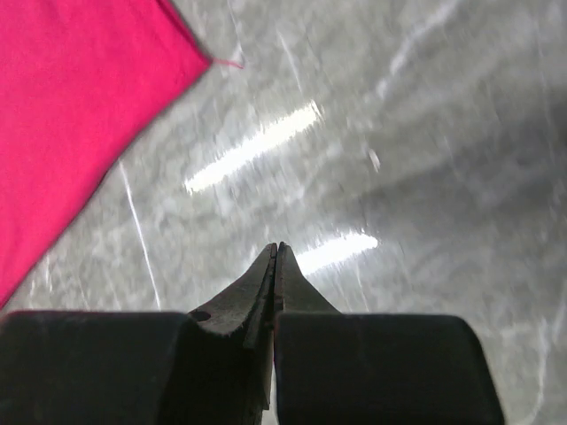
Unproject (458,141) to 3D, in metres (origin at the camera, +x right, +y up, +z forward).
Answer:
(0.073, 0.030, 0.150)

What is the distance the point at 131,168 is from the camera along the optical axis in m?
0.215

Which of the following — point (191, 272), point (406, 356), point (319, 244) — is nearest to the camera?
point (406, 356)

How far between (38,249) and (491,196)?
30.8cm

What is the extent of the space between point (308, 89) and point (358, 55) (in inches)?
1.06

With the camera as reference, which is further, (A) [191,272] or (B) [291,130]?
(A) [191,272]

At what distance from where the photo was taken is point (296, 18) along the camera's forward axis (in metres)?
0.156

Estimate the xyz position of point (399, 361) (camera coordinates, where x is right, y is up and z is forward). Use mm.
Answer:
(10, -14, 31)

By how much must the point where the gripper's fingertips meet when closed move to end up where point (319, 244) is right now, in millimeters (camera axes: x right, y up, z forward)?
(21, 0, 39)

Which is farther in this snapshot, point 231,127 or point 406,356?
point 231,127

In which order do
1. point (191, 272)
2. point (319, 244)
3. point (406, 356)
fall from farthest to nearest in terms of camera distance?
point (191, 272) > point (319, 244) > point (406, 356)

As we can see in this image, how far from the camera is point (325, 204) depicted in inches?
7.06

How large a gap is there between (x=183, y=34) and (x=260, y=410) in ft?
0.567

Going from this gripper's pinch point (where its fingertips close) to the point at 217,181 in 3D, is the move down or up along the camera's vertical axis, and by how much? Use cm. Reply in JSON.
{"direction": "up", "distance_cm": 3.5}

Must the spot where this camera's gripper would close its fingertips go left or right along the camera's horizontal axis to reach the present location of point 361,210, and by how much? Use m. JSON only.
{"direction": "right", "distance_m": 0.040}

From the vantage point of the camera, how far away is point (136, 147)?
0.208 meters

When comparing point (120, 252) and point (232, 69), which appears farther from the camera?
point (120, 252)

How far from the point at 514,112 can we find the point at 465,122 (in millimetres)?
18

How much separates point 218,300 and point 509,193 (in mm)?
132

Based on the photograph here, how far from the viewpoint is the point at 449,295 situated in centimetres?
17.2

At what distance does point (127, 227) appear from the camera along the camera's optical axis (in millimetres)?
231

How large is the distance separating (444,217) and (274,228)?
0.287 feet

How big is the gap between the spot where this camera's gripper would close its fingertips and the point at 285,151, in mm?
56

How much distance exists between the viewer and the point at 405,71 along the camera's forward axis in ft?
0.487

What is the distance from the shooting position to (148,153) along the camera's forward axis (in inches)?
8.14

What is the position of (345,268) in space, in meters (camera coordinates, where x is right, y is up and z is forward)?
(0.030, -0.031, 0.187)

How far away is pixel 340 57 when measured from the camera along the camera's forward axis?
155mm
